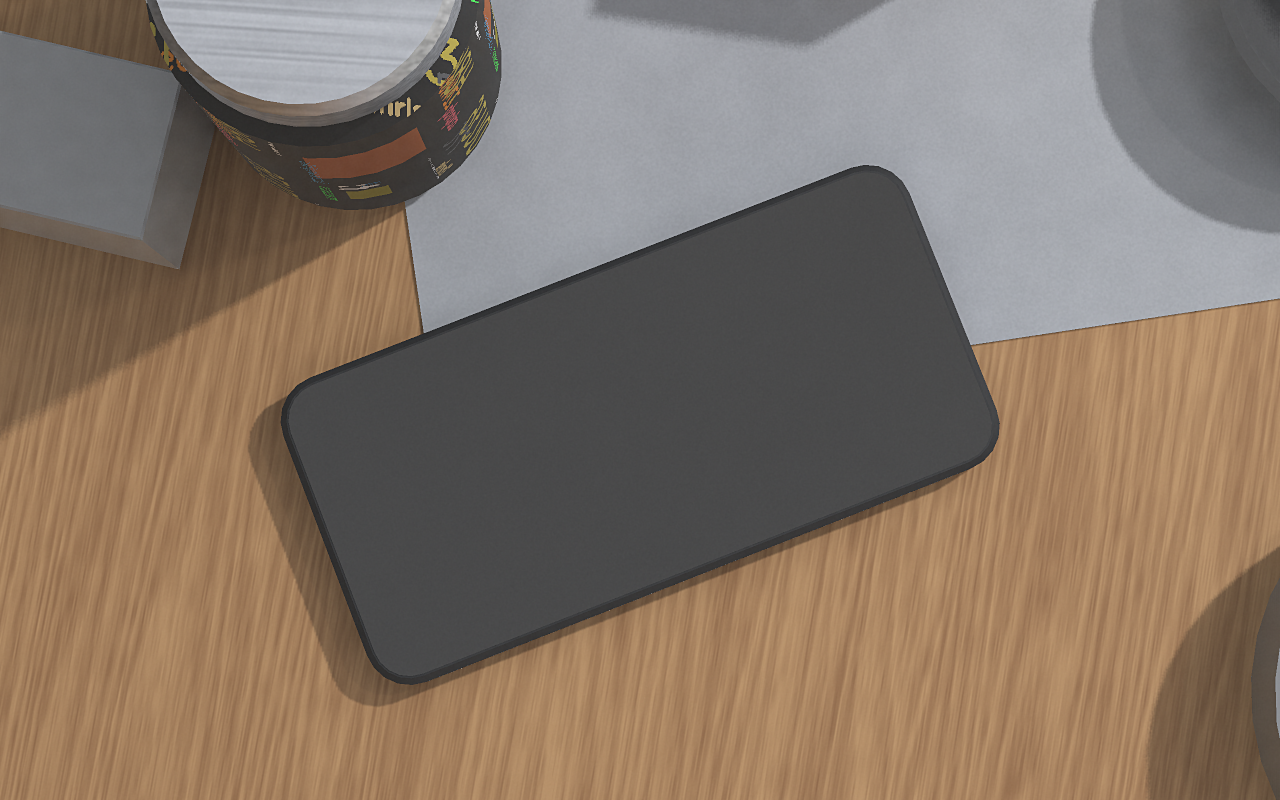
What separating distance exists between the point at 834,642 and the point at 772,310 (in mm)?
77

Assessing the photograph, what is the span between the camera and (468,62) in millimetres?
558

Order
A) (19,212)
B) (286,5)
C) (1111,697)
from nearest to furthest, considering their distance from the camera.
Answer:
(286,5), (19,212), (1111,697)

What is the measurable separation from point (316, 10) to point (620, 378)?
132 mm

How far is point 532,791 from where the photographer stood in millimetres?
623

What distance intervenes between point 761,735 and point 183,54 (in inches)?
8.16

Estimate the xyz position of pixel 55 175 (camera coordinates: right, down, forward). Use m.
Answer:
(-0.124, -0.048, 0.586)

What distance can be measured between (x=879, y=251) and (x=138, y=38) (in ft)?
0.584

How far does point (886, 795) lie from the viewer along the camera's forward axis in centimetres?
62.3

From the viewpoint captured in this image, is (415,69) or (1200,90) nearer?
(415,69)

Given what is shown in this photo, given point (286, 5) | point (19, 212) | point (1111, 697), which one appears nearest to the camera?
point (286, 5)

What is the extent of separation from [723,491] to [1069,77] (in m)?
0.125

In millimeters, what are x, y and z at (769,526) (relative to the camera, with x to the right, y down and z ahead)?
(29, 28, 619)

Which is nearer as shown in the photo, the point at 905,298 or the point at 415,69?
the point at 415,69

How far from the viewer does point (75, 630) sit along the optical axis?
2.055 ft

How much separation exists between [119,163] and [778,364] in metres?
0.153

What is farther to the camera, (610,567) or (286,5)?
(610,567)

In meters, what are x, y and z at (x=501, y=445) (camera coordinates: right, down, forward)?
(-0.031, 0.010, 0.621)

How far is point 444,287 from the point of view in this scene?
0.632 metres

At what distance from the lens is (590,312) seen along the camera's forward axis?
0.623m

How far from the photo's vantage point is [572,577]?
2.029 ft

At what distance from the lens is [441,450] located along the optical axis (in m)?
0.621

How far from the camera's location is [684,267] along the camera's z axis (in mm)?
624
